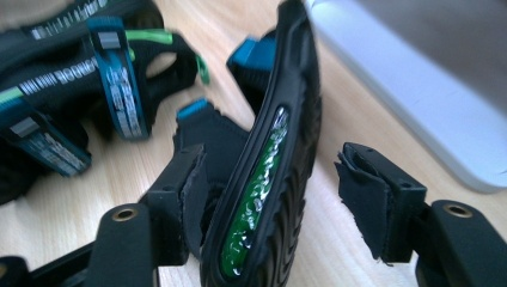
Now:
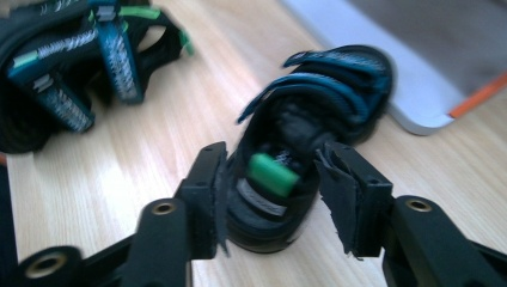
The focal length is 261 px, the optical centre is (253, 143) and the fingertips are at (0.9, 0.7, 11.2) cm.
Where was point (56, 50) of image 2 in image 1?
[44, 86]
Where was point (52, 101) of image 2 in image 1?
[37, 146]
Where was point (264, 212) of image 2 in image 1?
out of view
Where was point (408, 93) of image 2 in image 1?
[466, 142]
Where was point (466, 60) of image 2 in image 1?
out of view
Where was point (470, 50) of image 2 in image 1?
out of view
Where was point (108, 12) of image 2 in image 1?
[111, 39]
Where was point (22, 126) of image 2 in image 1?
[1, 171]
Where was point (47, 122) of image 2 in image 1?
[32, 165]
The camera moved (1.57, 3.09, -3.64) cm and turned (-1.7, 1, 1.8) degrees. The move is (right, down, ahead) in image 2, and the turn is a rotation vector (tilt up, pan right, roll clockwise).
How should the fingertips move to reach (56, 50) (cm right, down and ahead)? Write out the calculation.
Same point in image 1: (44, 86)
Lens distortion: small
Corrected for the turn = (44, 86) rotated by (1.7, -1, -1.8) degrees = (33, 84)
Shift in y = 84 - 50 = 34 px
Pixels from centre = 84 - 143 = -59 px
Depth = (focal length * move down - pixels from centre * move ahead) / shift = (261 * 3.09 - (-59) * (-3.64)) / 34 = (806.49 - 214.76) / 34 = 591.73 / 34 = 17.4 cm
Right of the camera = (x - centre x) * depth / focal length = (56 - 253) * 17.4 / 261 = -13.1 cm
Down from the camera = (y - centre y) * depth / focal length = (50 - 143) * 17.4 / 261 = -6.2 cm
From the fingertips = (right, down, depth) - fingertips = (-13.1, -6.2, 17.4) - (0.9, 0.7, 11.2) = (-14.0, -6.9, 6.2) cm
Would the fingertips close on that exact spot? no
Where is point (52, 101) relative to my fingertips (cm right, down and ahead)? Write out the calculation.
Same point in image 1: (37, 146)
Lens distortion: small
Corrected for the turn = (37, 146) rotated by (1.7, -1, -1.8) degrees = (29, 145)
Shift in y = 145 - 101 = 44 px
Pixels from centre = 145 - 143 = 2 px
Depth = (focal length * move down - pixels from centre * move ahead) / shift = (261 * 3.09 - 2 * (-3.64)) / 44 = (806.49 - (-7.28)) / 44 = 813.77 / 44 = 18.5 cm
Right of the camera ~ -14.4 cm
Down from the camera ~ -3.0 cm
From the fingertips = (right, down, depth) - fingertips = (-14.4, -3.0, 18.5) - (0.9, 0.7, 11.2) = (-15.3, -3.7, 7.3) cm
Would the fingertips close on that exact spot? no
